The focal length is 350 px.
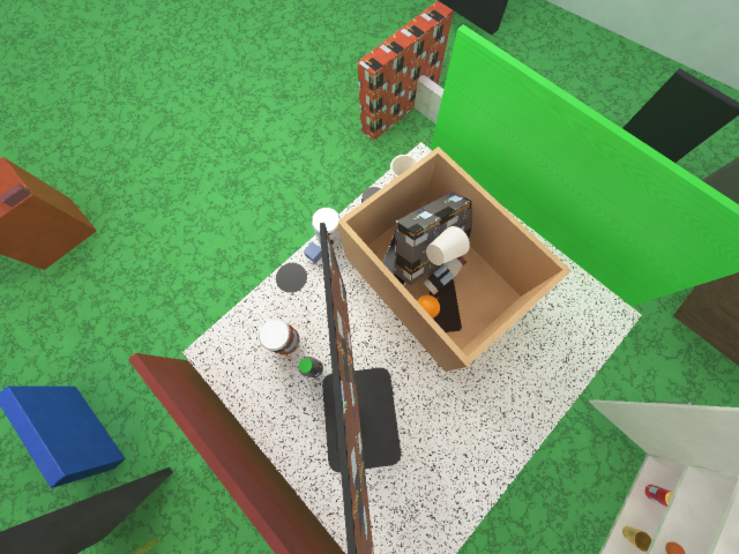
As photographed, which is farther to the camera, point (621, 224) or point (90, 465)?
point (90, 465)

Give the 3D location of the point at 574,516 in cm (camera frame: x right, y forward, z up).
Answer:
(90.4, 152.5, -105.7)

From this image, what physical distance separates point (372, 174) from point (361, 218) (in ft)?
4.485

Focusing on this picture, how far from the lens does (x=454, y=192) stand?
847 millimetres

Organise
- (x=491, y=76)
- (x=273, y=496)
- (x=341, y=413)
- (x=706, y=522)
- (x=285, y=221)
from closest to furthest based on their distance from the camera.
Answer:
(x=341, y=413) < (x=273, y=496) < (x=491, y=76) < (x=706, y=522) < (x=285, y=221)

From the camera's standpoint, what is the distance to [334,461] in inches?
31.43

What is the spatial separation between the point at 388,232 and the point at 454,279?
0.739 feet

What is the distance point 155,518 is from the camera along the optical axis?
5.084 feet

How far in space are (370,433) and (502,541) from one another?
3.904 ft

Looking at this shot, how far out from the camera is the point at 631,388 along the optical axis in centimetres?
168.4

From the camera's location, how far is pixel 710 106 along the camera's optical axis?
146.9 centimetres

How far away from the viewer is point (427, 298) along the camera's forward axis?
86.0 centimetres

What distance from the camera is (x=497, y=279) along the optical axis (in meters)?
0.932

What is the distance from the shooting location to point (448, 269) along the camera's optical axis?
873 mm

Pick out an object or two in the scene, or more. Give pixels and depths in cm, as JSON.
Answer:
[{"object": "can", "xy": [330, 223], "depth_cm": 87.4}, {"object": "box", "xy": [427, 231], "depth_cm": 76.2}, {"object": "bottle", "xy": [445, 275], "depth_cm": 87.4}]

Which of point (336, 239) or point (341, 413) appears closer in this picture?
point (341, 413)

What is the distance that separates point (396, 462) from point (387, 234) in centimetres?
57.6

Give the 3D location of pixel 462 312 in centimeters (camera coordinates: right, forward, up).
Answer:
(24.4, 90.7, -9.2)
